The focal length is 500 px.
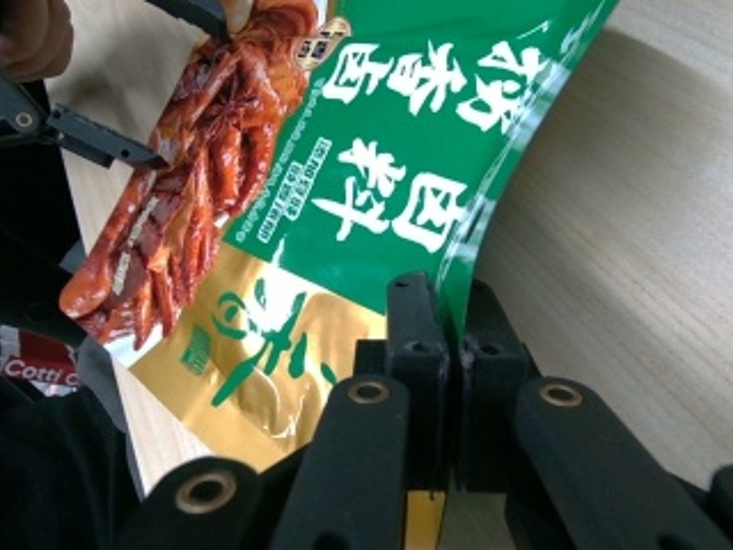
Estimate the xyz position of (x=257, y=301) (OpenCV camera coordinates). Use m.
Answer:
(-0.034, 0.008, 0.158)

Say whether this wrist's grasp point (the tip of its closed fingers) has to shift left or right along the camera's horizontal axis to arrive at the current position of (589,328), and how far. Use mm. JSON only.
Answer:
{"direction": "right", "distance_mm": 37}

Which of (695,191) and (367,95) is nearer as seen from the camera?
(695,191)

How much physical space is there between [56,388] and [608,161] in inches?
52.13

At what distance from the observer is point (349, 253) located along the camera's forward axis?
0.472 ft

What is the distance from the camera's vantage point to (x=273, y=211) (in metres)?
0.16

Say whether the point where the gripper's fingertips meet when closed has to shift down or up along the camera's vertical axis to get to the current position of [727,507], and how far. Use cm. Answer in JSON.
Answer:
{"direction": "down", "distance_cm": 1.8}

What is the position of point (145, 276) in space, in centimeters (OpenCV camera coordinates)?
(-8.7, 0.0, 19.8)

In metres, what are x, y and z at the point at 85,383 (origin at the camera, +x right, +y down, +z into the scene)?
(-0.183, 0.071, 0.331)

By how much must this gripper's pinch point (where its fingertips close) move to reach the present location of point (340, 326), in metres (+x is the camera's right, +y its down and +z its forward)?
(-0.020, 0.008, 0.028)

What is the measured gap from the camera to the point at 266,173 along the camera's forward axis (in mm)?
170

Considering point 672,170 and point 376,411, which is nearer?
point 376,411

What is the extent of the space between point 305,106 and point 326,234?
0.05m

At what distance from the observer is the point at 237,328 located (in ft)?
0.53

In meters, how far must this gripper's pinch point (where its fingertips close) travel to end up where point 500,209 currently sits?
0.04

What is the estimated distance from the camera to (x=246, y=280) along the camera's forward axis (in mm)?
162

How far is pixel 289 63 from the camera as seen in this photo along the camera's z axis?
18.3 centimetres

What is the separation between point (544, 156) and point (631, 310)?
0.05 metres

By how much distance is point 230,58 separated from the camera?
0.21 metres

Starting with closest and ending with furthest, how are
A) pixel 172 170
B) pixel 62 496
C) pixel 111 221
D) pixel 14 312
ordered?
pixel 172 170 < pixel 111 221 < pixel 62 496 < pixel 14 312

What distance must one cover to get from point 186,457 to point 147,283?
0.228 ft

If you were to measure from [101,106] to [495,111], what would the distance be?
25.6cm

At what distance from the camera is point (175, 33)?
270 mm

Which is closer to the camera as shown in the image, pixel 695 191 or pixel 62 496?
pixel 695 191

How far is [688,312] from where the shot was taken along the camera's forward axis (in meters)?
0.10

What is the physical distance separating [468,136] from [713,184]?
58 millimetres

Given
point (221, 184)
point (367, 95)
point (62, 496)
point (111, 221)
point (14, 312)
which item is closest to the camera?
point (367, 95)
